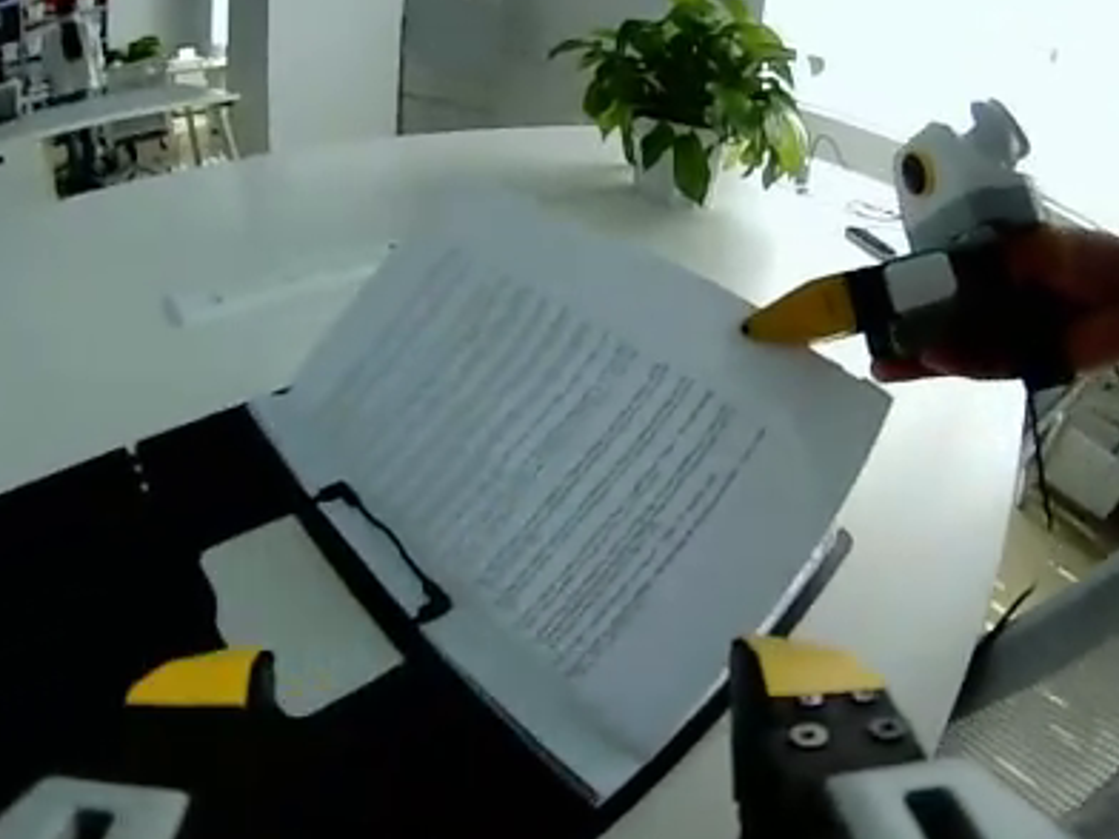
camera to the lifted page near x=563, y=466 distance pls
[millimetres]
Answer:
261mm
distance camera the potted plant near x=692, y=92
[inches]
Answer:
29.0in
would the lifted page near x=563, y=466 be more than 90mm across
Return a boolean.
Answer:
True
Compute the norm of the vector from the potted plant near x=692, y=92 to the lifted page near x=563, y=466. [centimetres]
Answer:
68.6cm
